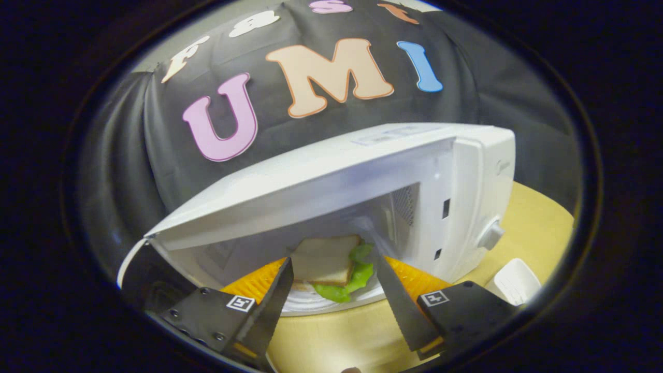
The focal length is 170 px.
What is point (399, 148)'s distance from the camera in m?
0.107

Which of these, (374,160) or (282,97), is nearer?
(374,160)

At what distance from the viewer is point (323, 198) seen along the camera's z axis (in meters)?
0.110

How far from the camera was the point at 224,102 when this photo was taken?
0.381 m

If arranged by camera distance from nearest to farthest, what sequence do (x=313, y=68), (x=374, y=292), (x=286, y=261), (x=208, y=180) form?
1. (x=286, y=261)
2. (x=374, y=292)
3. (x=313, y=68)
4. (x=208, y=180)

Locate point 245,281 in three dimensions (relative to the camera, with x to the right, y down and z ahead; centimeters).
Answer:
(-6.1, 7.3, 8.8)

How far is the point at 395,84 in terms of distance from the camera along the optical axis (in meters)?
0.428

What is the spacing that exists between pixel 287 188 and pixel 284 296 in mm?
96

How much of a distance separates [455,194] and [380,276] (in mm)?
107

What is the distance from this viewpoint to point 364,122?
481mm

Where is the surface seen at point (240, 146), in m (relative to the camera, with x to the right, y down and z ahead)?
(-0.288, -0.158, 0.451)

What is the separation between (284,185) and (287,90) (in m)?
0.464

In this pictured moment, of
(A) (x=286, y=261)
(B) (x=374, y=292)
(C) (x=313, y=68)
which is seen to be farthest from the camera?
(C) (x=313, y=68)

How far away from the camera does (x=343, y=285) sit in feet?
0.609

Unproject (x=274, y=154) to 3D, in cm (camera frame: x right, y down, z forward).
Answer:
(-17.9, -12.9, 49.0)

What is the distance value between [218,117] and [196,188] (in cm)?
30.4

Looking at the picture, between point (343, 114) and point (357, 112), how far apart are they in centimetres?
4.6

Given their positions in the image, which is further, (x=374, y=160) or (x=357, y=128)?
(x=357, y=128)

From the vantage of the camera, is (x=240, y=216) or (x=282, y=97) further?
(x=282, y=97)

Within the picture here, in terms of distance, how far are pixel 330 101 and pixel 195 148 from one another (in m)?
0.491

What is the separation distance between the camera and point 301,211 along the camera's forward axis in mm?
112

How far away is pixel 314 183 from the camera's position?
105 millimetres

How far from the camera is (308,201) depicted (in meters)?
0.110
